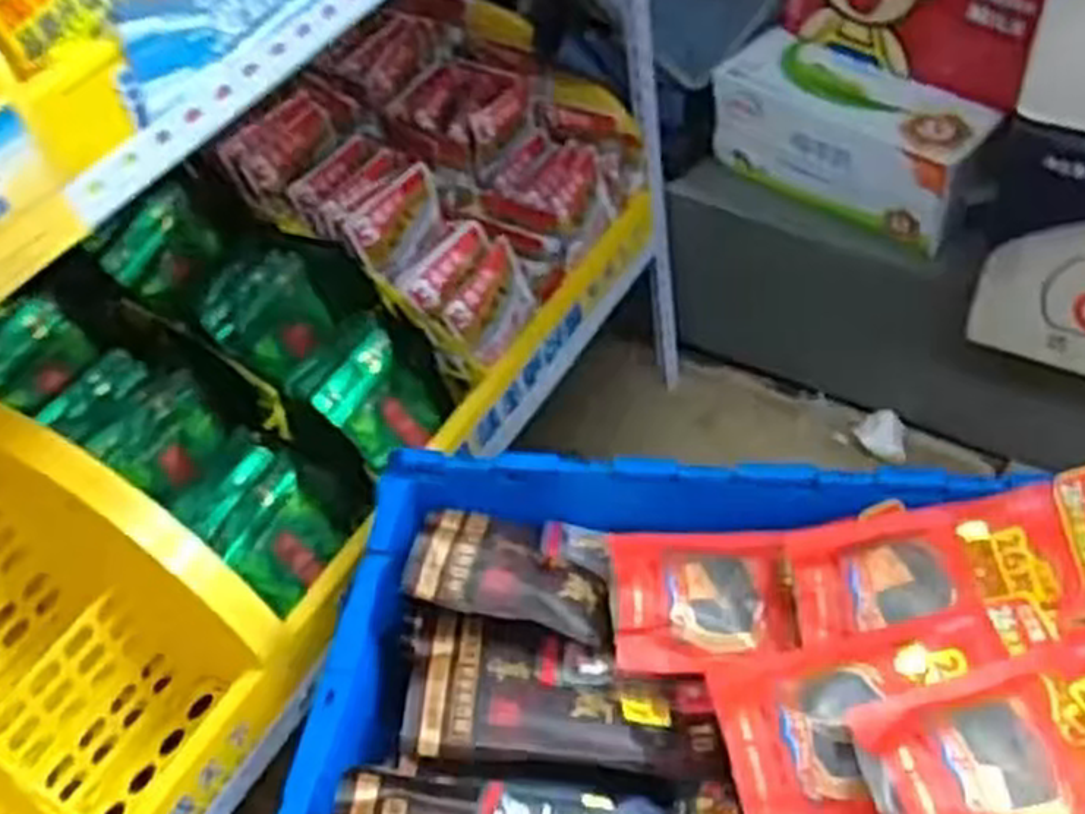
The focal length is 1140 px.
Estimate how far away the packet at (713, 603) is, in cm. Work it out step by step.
Endpoints: (611, 605), (793, 606)
Actual size ≈ 12.6 cm
Size in pixels = √((793 - 611)² + (606 - 605)²) = 182 px
Depth = focal length × actual size / size in pixels = 1140 × 12.6 / 182 = 78.9 cm
